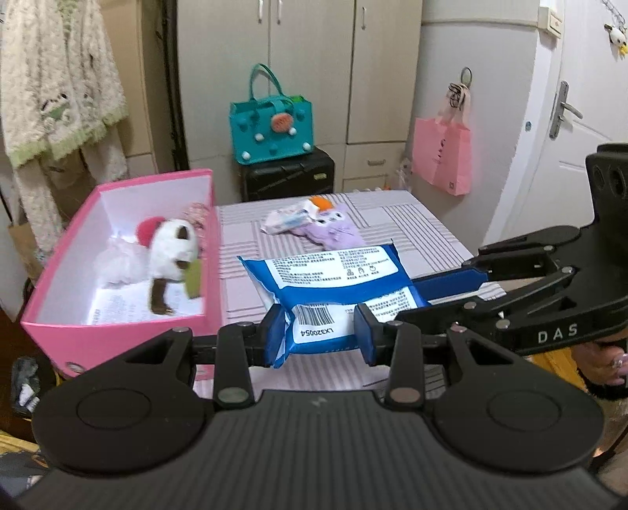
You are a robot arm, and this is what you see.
Query: Report the depth value at pixel <501, 336>. Reply in plain English.
Result: Close to 10.6 cm.
Query: Pixel <517, 270> and pixel <337, 119>: which one is nearer to the camera? Reply in plain English.
Result: Closer: pixel <517, 270>
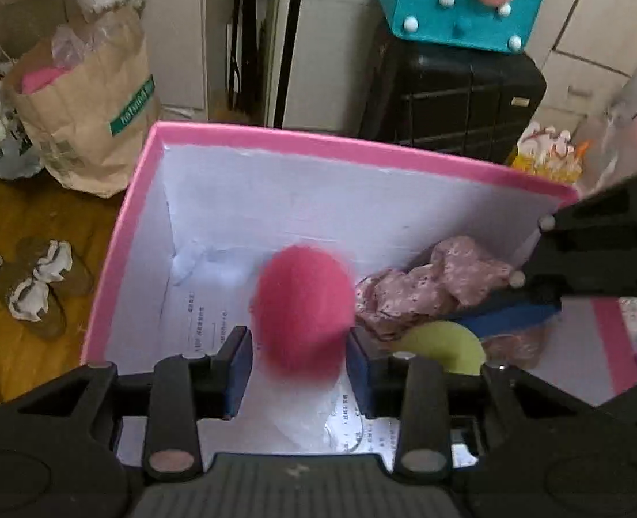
Query: Report the depth value at pixel <315, 42>. Reply in plain English.
Result: Close to 86.4 cm.
Query: Pixel <390, 262> and pixel <8, 142>: which one is nearer to the camera? Reply in plain English.
Result: Closer: pixel <390, 262>
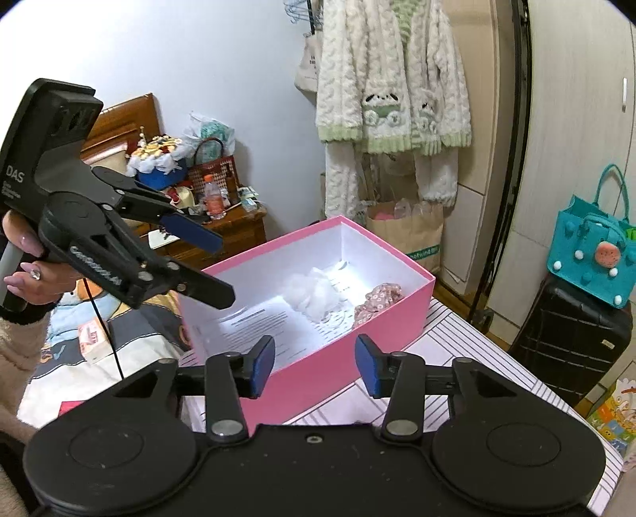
Query: Report the depth value at pixel <80, 388>. Reply in plain English.
Result: Close to 59.7 cm.
Query: Pixel <143, 107> and pixel <237, 87>: which one is nearer to the camera? Reply in plain English.
Result: Closer: pixel <143, 107>
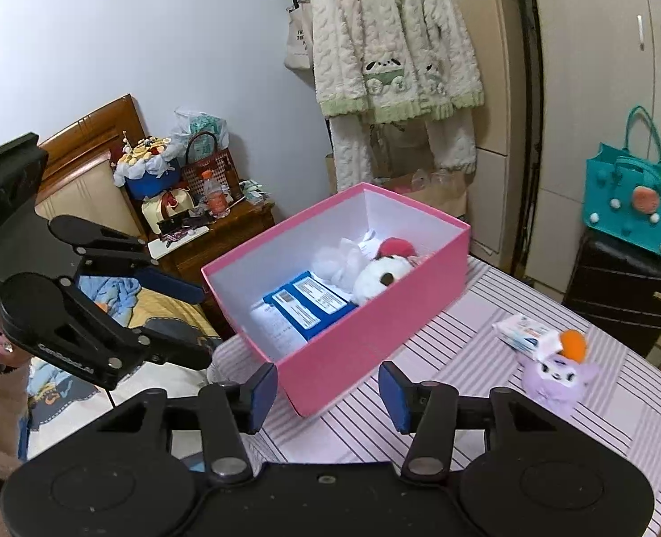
Query: Report the depth value at pixel <446, 346>. Reply in plain English.
Result: Close to 38.4 cm.
Query: Pixel <169, 206> and pixel <326, 314>: which one is nearer to the camera? Reply in plain English.
Result: Closer: pixel <326, 314>
